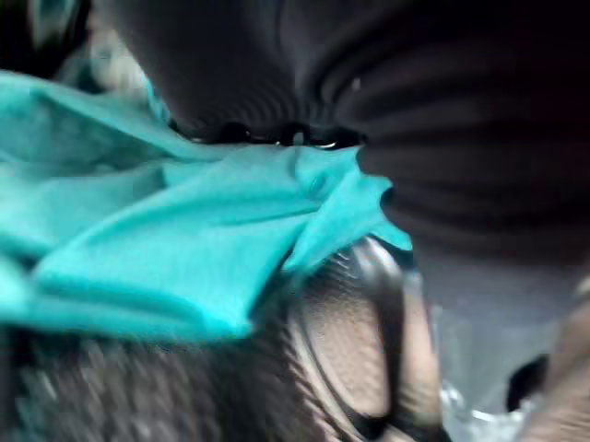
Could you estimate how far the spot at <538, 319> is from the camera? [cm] Approximately 6.4 centimetres.
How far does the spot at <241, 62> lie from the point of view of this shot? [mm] Approximately 65 millimetres.
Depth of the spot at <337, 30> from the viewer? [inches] Approximately 1.9 inches.
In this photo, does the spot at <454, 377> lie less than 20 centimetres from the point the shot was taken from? Yep.
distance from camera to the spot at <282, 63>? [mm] Approximately 62 millimetres.
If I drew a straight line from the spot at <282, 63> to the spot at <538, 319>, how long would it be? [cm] Approximately 7.9 centimetres.
